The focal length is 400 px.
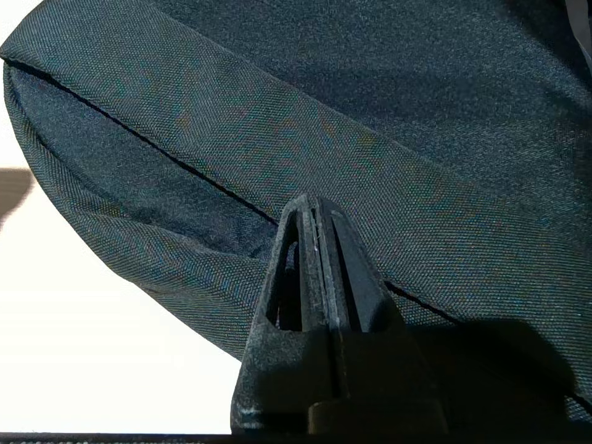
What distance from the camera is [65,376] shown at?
0.190 m

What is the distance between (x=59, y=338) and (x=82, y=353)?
0.017 m

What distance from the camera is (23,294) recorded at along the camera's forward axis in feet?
0.704

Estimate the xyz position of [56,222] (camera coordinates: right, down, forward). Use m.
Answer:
(-0.150, 0.000, 0.244)

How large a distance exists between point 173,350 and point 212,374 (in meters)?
0.024

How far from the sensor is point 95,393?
7.30 inches

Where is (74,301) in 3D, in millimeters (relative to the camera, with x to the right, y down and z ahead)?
(-121, 44, 212)

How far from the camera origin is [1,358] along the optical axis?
0.638 ft

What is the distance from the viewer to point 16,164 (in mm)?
276

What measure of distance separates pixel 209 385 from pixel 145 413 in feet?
0.102

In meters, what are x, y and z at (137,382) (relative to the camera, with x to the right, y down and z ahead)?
(-0.076, 0.077, 0.188)

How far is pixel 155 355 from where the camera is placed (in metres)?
0.196

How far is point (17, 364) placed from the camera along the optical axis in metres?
0.193

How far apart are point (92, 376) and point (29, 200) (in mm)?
136

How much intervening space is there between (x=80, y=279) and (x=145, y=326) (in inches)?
2.02

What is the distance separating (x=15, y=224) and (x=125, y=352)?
0.122 metres

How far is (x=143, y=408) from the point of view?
0.597 ft

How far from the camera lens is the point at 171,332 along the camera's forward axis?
203mm
